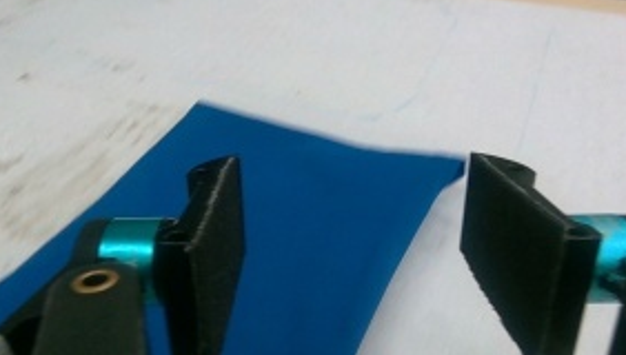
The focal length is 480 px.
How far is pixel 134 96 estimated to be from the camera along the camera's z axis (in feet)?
1.152

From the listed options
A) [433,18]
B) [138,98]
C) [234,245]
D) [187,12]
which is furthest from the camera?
[187,12]

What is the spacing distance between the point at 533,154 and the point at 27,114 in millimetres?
339

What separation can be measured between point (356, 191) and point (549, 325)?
0.574 feet

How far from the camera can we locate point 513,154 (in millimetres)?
276

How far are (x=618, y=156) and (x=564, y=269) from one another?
0.234 meters

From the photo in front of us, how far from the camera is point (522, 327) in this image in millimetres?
87

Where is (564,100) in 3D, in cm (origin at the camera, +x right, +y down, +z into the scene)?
(16.0, -4.8, 30.9)

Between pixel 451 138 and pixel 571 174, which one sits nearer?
pixel 571 174

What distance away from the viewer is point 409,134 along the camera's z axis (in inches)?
11.64

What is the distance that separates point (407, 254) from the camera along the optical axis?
0.755 feet

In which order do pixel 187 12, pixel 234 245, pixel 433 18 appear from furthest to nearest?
pixel 187 12
pixel 433 18
pixel 234 245

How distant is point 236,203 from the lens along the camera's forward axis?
117mm

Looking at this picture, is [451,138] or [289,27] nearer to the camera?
[451,138]

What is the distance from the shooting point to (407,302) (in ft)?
0.692

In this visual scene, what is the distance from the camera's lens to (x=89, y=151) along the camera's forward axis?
1.006 feet

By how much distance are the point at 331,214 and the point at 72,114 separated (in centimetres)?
21.3

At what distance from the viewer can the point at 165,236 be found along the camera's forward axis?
7.9 centimetres

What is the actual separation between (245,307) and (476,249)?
5.08 inches

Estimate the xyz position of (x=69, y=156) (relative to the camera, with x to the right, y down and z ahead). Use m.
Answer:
(-0.155, -0.013, 0.304)

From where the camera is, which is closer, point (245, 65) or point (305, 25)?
point (245, 65)

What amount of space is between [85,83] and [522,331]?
1.210 feet

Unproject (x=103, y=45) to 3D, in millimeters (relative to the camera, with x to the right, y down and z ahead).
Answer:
(-180, -113, 414)
